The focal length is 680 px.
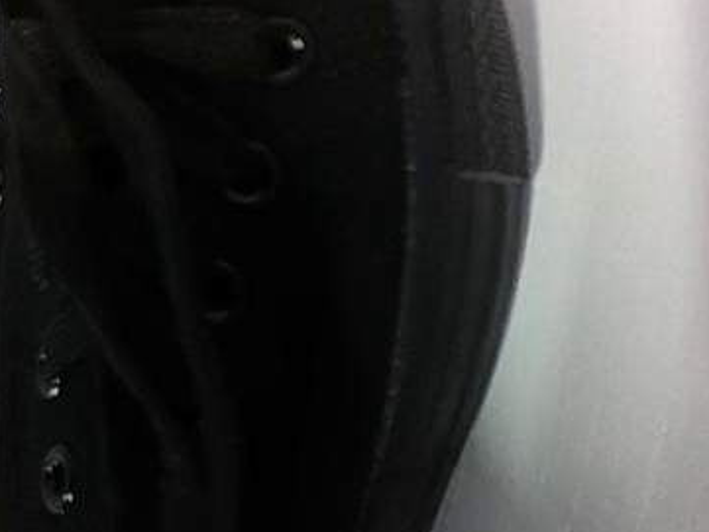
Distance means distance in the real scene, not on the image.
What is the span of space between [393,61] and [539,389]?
51 millimetres

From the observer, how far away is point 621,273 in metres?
0.091

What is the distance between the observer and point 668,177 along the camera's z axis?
0.088 metres

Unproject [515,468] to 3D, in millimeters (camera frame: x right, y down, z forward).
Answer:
(25, 30, 98)

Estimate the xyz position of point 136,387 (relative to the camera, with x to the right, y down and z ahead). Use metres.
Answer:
(-0.028, 0.015, 0.083)

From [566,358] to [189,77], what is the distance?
69mm

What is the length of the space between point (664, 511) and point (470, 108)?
2.32 inches

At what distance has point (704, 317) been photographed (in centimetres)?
8.2

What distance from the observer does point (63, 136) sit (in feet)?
0.294

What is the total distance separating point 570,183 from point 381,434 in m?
0.048

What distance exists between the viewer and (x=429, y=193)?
8.3 centimetres

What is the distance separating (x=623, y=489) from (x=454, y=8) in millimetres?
69

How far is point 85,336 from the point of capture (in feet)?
0.284

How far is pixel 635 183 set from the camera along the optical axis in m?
0.092

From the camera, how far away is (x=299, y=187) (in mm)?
89

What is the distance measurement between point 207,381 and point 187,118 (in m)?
0.038

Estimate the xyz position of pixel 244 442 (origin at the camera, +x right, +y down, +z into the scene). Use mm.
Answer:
(-14, 23, 84)

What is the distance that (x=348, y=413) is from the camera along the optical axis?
83 millimetres
